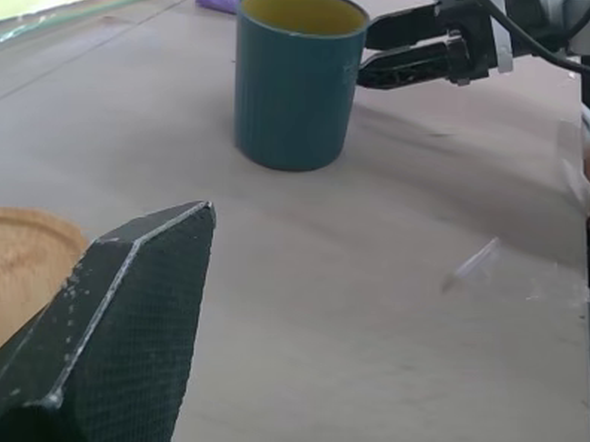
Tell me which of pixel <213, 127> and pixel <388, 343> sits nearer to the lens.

pixel <388, 343>

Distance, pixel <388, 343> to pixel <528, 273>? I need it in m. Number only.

0.103

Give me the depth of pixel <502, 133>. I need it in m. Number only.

0.439

